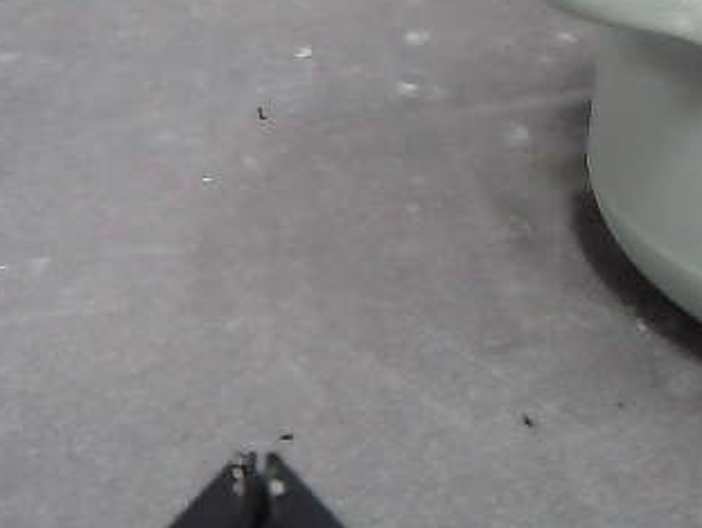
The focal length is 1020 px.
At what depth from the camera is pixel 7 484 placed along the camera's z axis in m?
0.295

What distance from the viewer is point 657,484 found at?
283mm

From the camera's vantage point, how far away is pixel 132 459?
301mm

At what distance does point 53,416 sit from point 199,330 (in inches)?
2.37

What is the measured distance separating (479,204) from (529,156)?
4.4 cm

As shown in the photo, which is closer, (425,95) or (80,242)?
(80,242)

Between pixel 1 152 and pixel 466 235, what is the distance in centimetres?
24.1

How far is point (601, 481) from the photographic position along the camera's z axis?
28.5 cm

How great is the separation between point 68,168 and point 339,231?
0.485 ft

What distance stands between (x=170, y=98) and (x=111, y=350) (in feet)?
0.726

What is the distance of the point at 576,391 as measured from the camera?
1.039 feet

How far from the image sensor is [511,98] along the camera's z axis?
498 mm

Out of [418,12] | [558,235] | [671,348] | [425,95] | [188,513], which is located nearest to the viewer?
[188,513]

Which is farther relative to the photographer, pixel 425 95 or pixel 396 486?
pixel 425 95

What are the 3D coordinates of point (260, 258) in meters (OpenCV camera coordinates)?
(-0.035, -0.002, 0.394)

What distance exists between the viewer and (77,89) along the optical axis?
0.559 meters

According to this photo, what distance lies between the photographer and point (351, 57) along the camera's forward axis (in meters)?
0.564

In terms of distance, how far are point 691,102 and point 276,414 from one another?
148mm

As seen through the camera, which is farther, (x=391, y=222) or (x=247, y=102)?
(x=247, y=102)

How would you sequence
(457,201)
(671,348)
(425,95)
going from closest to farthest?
(671,348)
(457,201)
(425,95)

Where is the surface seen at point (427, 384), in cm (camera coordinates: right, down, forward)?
(2.4, 3.8, 32.4)

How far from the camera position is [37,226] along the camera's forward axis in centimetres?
42.8

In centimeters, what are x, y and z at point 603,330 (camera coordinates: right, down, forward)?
(8.1, 2.2, 34.1)
